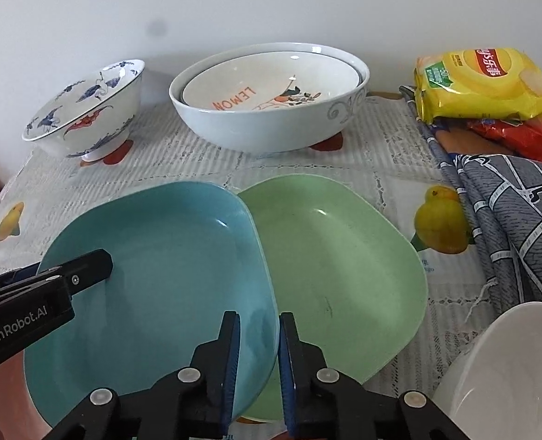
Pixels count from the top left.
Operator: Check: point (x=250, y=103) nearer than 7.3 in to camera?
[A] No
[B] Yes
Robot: [A]
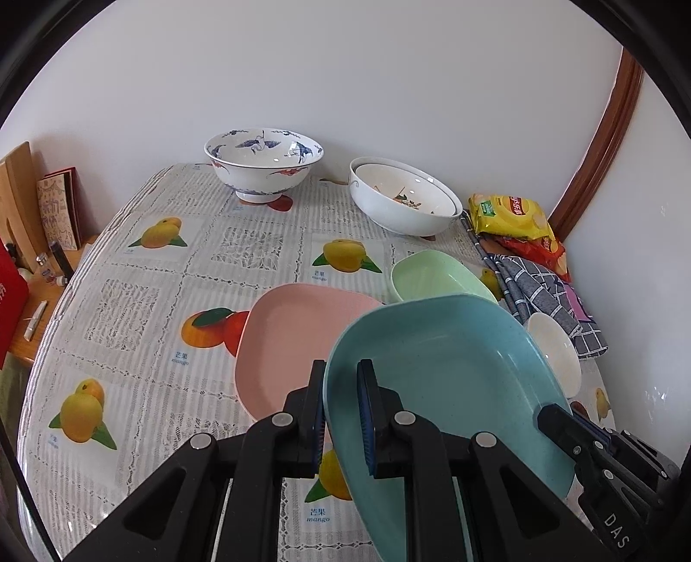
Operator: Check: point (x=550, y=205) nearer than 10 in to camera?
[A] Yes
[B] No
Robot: [B]
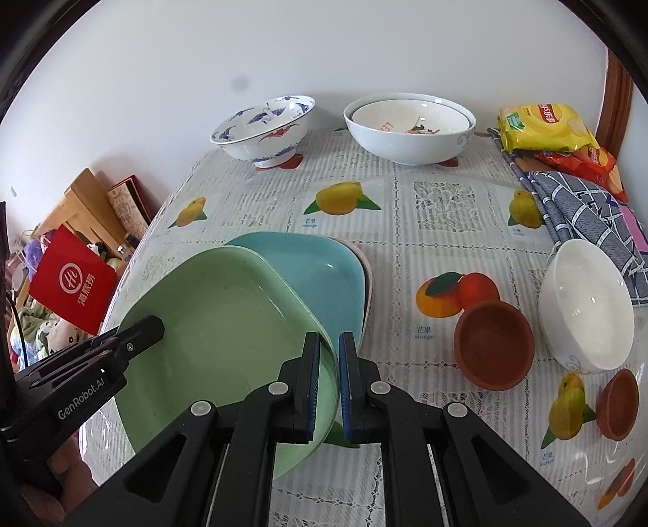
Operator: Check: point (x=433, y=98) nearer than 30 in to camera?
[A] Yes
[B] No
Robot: [A]
